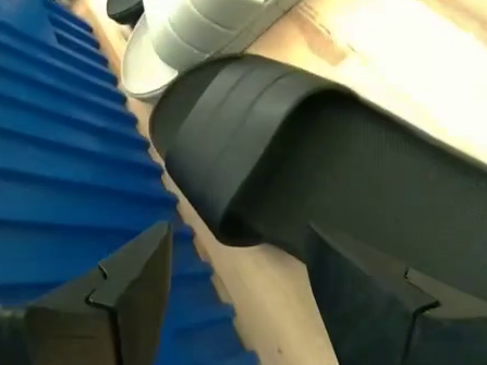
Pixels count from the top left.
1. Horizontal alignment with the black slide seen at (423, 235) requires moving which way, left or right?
right
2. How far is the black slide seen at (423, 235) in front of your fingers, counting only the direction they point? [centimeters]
around 4.1 cm
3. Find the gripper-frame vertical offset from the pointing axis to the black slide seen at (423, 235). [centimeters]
down: 2.1 cm
